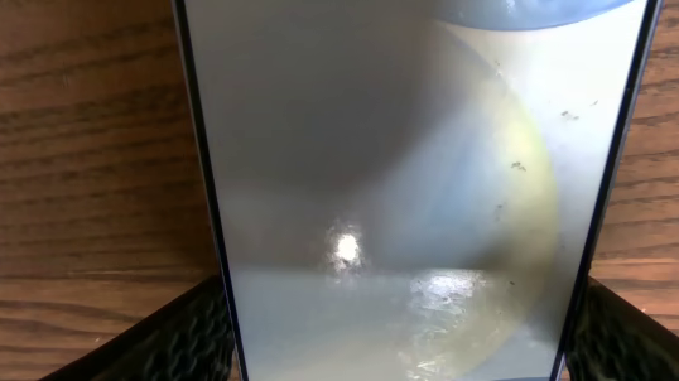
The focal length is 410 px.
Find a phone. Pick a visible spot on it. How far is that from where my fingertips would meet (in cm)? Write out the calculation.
Where the fingertips would meet: pixel (382, 299), depth ≈ 9.5 cm
Phone: pixel (414, 57), depth ≈ 6.5 cm
Ahead = object depth − fingertip depth = 6.5 − 9.5 = -3.0 cm
Right of the fingertips ≈ 0.5 cm
Down from the fingertips ≈ -4.9 cm
Distance = √(ahead² + right² + down²) = √((-3.0)² + 0.5² + (-4.9)²) = 5.8 cm
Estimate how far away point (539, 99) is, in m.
0.07
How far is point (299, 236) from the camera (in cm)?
7.9
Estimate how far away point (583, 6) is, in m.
0.06
